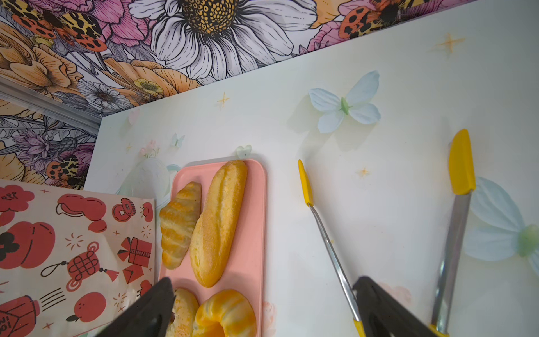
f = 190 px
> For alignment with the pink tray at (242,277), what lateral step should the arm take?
About 3.8 centimetres left, I think.
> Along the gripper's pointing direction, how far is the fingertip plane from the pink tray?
14.0 centimetres or so.
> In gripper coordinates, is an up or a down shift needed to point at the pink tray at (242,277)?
It's down.
